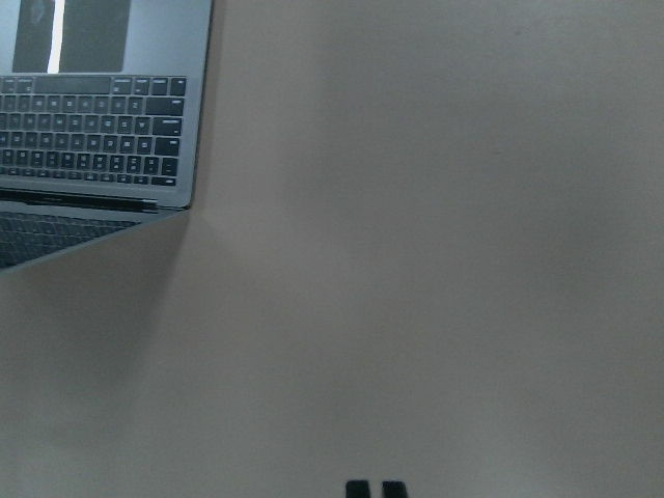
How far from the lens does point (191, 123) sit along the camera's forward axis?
0.438 m

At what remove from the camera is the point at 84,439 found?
46.4cm

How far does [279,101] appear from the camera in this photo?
424mm

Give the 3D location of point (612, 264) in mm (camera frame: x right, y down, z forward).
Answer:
(205, 12, 351)

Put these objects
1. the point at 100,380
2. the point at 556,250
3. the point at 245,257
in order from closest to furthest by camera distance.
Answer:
the point at 556,250 < the point at 245,257 < the point at 100,380

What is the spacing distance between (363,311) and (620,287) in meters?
0.192

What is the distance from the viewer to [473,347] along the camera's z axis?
0.374 metres

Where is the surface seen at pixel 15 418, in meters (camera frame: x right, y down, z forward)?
(-0.324, 0.175, 0.487)

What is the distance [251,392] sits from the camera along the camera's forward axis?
16.56 inches

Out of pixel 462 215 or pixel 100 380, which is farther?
pixel 100 380

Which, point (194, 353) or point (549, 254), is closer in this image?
point (549, 254)

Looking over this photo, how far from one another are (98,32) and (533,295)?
46.7cm

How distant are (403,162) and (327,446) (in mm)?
245

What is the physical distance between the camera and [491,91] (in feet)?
1.239

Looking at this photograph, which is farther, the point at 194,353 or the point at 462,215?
the point at 194,353

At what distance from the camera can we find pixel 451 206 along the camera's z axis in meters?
0.382

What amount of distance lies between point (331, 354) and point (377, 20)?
11.18 inches

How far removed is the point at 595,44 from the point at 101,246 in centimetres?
46.2

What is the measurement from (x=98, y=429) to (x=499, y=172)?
0.434 meters

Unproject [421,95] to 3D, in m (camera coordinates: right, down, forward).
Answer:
(0.072, -0.124, 0.392)

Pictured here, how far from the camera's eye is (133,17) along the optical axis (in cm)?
46.0

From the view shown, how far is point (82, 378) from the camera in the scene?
1.532ft

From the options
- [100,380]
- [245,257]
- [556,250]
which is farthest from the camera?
[100,380]
